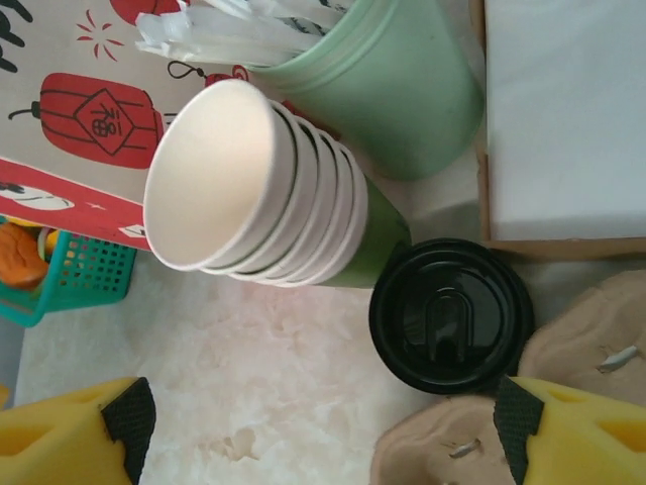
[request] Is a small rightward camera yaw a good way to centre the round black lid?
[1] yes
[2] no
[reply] [1]
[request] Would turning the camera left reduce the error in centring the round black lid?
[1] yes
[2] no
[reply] [2]
